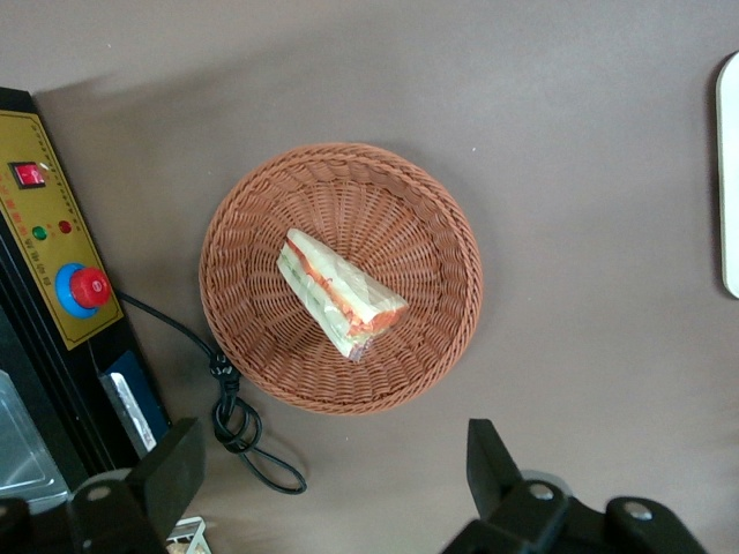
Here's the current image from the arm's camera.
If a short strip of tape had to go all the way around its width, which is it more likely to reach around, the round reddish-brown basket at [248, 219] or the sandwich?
the sandwich
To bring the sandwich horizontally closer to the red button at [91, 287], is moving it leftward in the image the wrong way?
no
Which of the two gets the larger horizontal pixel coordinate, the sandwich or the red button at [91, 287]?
the sandwich
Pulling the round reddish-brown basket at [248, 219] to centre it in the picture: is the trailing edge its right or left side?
left
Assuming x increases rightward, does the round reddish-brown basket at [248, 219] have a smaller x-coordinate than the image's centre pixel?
yes
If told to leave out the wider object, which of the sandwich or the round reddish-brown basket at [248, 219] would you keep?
the sandwich
